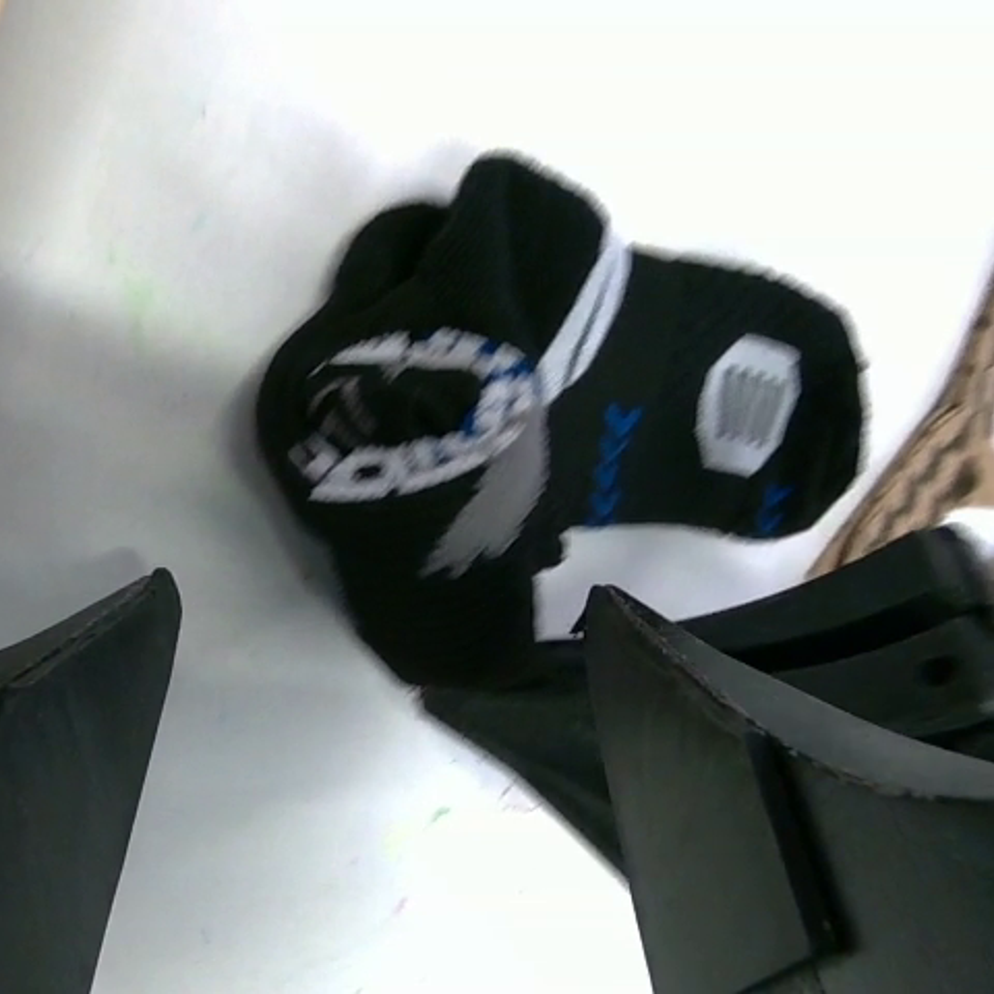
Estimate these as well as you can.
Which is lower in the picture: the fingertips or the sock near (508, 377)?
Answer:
the fingertips
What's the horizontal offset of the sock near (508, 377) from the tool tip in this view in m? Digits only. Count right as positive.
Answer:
+0.025
